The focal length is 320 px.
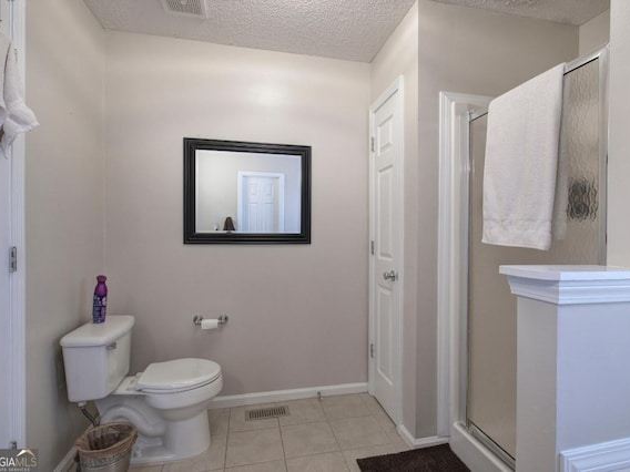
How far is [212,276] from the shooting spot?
2.18 metres

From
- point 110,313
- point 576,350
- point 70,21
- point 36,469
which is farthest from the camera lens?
point 110,313

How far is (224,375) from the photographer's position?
218 centimetres

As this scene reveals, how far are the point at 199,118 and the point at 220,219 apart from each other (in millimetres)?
698

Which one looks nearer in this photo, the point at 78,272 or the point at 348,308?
the point at 78,272

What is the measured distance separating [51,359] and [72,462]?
58cm

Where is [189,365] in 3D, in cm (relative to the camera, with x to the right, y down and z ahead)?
(-73, 75, 186)

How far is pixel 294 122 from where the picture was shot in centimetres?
226

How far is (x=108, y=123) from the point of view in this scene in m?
2.05

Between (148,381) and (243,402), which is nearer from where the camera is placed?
(148,381)

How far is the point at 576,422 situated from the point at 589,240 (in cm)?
68

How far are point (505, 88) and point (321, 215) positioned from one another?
1.37 metres

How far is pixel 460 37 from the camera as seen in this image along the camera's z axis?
1737mm

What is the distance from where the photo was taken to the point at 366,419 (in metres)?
2.02

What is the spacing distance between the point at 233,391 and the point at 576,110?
244cm

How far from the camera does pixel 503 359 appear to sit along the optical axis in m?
1.53

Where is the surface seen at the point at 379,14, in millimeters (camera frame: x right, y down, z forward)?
(381, -1289, 1829)

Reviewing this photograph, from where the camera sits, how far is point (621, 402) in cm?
88

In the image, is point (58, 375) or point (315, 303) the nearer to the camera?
point (58, 375)

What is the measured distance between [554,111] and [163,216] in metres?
2.15

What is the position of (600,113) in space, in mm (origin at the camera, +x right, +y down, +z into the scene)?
(1018, -436, 1094)

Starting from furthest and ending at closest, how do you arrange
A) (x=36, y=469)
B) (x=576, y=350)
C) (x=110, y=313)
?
(x=110, y=313) → (x=36, y=469) → (x=576, y=350)

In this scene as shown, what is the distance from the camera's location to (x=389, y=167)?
205 centimetres
